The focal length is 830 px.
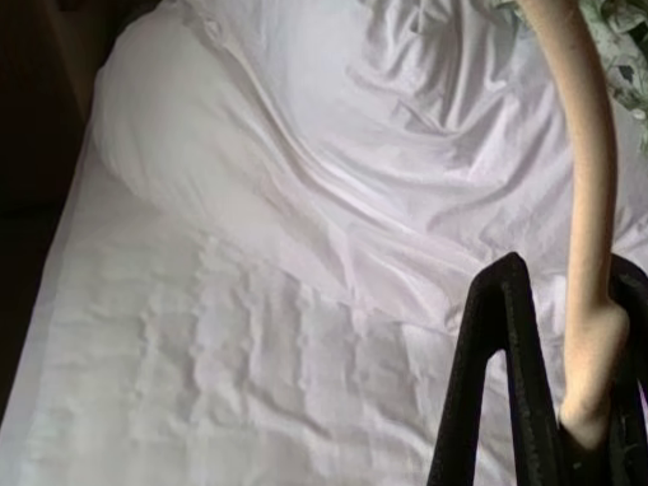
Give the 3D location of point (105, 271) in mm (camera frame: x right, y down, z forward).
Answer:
(-288, 42, 1186)

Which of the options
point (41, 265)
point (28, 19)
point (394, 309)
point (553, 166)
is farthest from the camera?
point (41, 265)

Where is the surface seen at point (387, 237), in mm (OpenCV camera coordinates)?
(80, -7, 1021)

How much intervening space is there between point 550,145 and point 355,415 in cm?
38.3

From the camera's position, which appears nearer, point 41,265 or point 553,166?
point 553,166

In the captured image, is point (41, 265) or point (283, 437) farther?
point (41, 265)

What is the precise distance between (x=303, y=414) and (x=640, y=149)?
49.5cm

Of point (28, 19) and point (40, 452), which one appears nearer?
point (40, 452)

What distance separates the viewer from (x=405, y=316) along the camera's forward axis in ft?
3.409

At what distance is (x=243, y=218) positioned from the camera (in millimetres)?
1132

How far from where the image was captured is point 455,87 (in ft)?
2.989

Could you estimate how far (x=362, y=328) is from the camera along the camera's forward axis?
3.461 ft

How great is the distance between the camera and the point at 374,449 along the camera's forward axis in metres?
0.918

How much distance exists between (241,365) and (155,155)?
1.126 ft

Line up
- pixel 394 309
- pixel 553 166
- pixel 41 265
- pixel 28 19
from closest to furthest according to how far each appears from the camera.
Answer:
1. pixel 553 166
2. pixel 394 309
3. pixel 28 19
4. pixel 41 265

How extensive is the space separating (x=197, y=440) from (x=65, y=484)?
142mm

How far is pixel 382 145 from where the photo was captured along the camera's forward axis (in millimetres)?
971

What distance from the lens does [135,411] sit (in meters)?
0.994

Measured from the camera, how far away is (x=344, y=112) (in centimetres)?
97.4

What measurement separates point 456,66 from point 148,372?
513 millimetres

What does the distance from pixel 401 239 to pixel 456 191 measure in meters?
0.096

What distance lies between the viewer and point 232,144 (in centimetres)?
112.4

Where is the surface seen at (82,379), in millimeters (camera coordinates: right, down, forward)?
(-282, 166, 1041)
